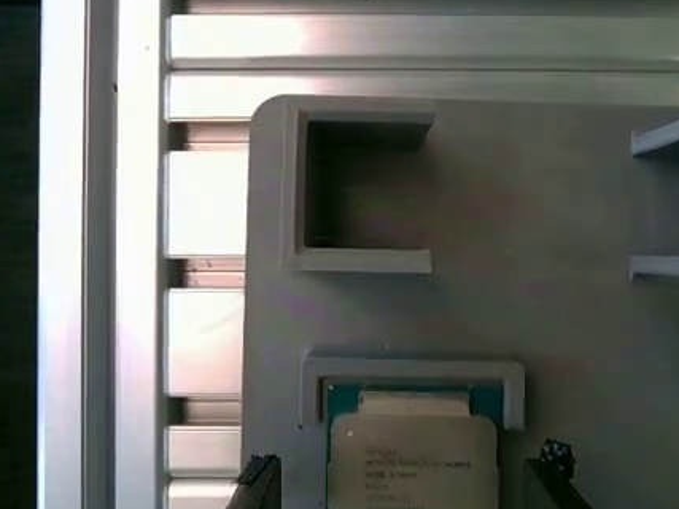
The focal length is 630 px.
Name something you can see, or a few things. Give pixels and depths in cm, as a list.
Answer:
- cpu [414,487]: 16.1 cm

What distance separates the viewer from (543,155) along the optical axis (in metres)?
0.174

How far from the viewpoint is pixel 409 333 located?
0.579 feet

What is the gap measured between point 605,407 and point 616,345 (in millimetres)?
18

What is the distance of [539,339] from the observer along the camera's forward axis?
0.175 metres

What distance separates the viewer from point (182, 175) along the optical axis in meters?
0.185

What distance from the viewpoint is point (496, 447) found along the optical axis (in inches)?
6.87

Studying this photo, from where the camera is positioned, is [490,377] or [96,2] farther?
[96,2]

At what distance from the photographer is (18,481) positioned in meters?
1.054

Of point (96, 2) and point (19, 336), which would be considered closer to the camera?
point (96, 2)

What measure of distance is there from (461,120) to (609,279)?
6.1 centimetres

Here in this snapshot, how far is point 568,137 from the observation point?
0.569 ft

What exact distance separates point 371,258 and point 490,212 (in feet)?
0.174

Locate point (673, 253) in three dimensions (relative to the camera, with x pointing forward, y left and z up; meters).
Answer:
(0.173, -0.094, 0.000)

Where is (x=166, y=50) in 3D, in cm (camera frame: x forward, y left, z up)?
(18.6, 5.1, 6.0)

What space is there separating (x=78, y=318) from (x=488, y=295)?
0.118m

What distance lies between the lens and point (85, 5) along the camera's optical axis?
183mm

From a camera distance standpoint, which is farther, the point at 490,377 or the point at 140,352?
the point at 140,352
